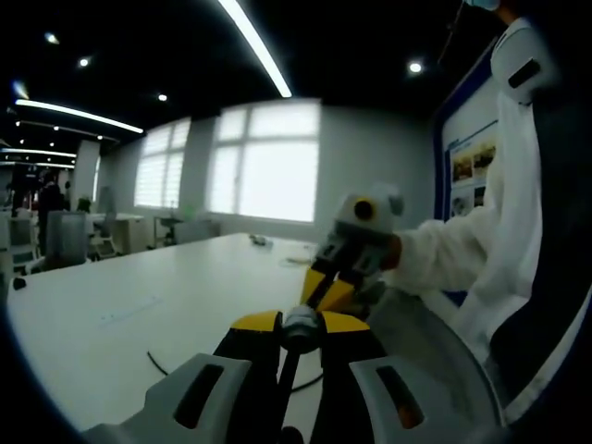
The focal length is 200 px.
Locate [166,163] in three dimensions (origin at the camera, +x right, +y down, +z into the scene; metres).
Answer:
(-2.498, -1.123, 2.948)

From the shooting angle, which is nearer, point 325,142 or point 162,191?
point 325,142

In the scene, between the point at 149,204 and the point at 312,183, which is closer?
the point at 312,183

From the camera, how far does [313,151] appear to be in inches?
96.81

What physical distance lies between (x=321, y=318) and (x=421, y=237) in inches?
9.95

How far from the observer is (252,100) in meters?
2.56

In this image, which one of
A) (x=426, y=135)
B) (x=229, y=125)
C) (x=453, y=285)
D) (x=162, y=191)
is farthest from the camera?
(x=162, y=191)

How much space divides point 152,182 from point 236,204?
2.12 metres

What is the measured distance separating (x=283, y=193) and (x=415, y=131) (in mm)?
2041

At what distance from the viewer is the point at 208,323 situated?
0.47 metres

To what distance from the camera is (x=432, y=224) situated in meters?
0.28

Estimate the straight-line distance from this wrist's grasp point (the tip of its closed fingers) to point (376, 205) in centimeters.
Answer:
16.4

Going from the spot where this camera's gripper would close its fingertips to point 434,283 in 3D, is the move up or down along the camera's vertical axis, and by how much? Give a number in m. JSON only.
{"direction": "down", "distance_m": 0.044}

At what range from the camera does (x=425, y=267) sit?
0.855ft

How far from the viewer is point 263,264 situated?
1151 mm

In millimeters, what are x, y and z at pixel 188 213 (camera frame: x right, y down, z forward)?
(-1815, -160, 2852)

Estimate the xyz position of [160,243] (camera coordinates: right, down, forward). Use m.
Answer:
(-2.321, 0.349, 2.683)

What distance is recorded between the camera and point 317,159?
8.024 ft

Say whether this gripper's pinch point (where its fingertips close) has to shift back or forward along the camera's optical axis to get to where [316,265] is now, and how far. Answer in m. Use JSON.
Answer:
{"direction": "forward", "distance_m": 0.100}

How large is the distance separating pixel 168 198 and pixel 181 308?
3.22 meters

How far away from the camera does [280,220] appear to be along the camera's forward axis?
8.472 ft

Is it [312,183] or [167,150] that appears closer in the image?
[312,183]

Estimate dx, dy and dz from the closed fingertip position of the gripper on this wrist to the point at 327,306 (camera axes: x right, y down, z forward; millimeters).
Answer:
(22, 15, 45)

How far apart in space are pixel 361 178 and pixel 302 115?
1207mm

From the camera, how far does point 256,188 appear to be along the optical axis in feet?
8.64

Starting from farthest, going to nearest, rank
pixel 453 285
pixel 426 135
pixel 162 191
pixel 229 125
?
pixel 162 191 > pixel 229 125 > pixel 426 135 > pixel 453 285

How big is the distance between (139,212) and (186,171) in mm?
1681
